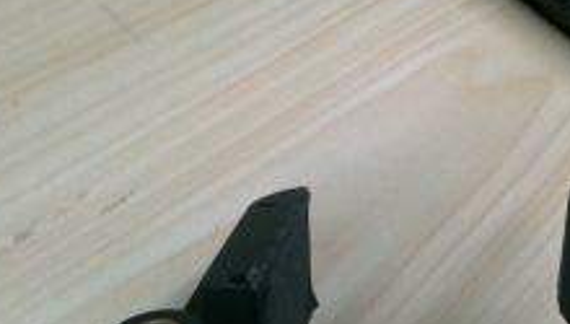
How far into the scene is the surface at (x=68, y=281), counting from the camera?

around 12.6 centimeters

What depth would a depth sensor at the camera report for the surface at (x=410, y=146)?

around 14.3 centimeters

Which is nearer to the camera, would you say: the surface at (x=522, y=216) or the surface at (x=125, y=27)?

the surface at (x=522, y=216)

